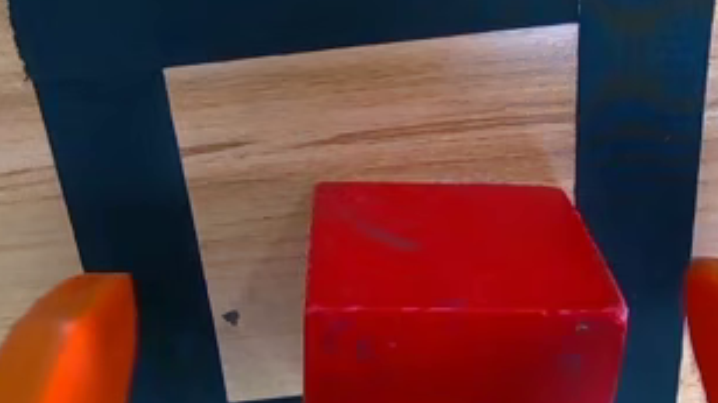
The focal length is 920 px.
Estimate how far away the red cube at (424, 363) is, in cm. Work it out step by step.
Actual size ≈ 3.8 cm
Edge pixels: (303, 361), (618, 367)
Size in the image = √((618 - 303)² + (367 - 361)²) = 315 px
Depth = focal length · actual size / size in the image = 920 · 3.8 / 315 = 11.1 cm
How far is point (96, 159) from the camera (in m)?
0.144
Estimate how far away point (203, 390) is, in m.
0.165
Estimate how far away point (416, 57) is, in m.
0.137
